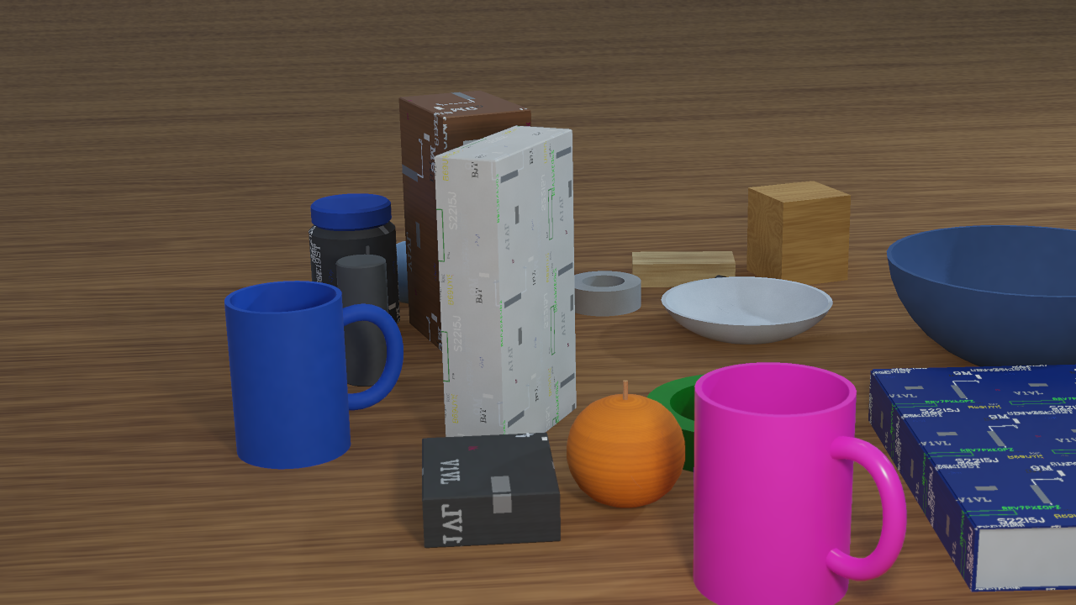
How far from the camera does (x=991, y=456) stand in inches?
30.45

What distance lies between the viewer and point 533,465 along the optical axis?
0.788 metres

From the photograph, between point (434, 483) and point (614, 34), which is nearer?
point (434, 483)

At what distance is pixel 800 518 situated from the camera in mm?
672

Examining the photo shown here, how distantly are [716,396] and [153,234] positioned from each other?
81.6 cm

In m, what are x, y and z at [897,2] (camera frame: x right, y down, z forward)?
(0.760, -0.635, 3.223)

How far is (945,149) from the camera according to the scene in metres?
1.695

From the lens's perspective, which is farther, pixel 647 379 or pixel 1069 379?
pixel 647 379

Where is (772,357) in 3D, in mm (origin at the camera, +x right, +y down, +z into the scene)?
(158, 37, 1028)

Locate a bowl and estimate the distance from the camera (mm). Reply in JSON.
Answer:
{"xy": [746, 308], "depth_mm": 1116}

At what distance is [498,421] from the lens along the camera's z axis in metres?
0.852

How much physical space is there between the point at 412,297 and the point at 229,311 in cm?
26.6

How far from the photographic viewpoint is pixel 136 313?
115.7cm

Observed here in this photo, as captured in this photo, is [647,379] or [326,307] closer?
[326,307]

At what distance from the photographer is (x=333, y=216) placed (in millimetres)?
1057

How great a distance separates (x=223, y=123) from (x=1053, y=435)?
1372 millimetres

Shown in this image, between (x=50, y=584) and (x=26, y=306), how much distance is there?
498 millimetres

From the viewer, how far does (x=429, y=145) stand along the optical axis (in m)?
1.020
